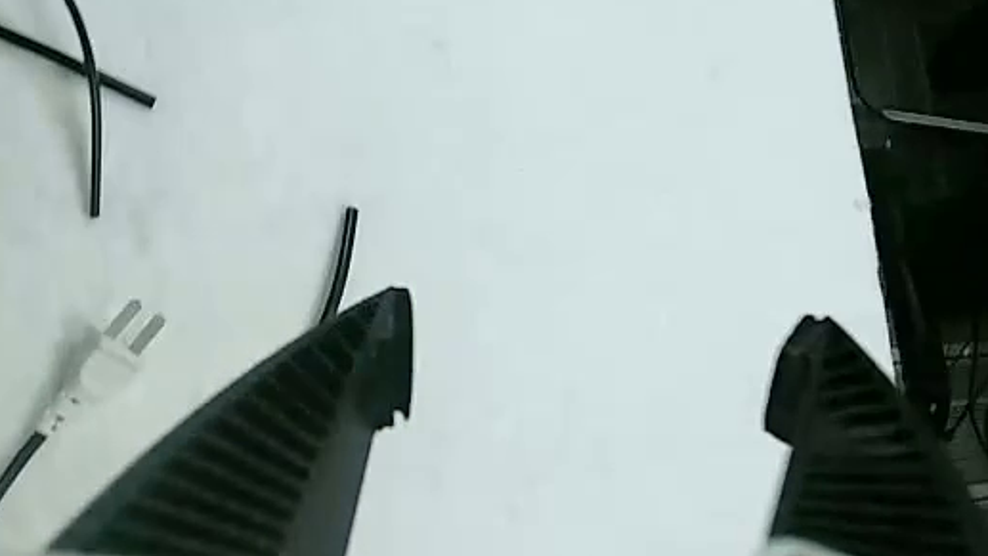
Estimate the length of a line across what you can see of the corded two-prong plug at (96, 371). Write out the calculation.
Physical size ≈ 1.7 cm
Opposite edges: (82, 361), (121, 389)
Apparent size = √((121 − 82)² + (389 − 361)²) = 48 px
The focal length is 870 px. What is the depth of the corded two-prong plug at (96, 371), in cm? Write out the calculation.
Distance from the camera = focal length × physical size / apparent size = 870 × 1.7 / 48 = 30.8 cm
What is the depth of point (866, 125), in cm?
141.3
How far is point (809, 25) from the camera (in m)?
0.473
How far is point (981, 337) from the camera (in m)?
1.383
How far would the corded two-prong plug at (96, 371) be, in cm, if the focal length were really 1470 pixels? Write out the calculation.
Distance from the camera = focal length × physical size / apparent size = 1470 × 1.7 / 48 = 52.1 cm
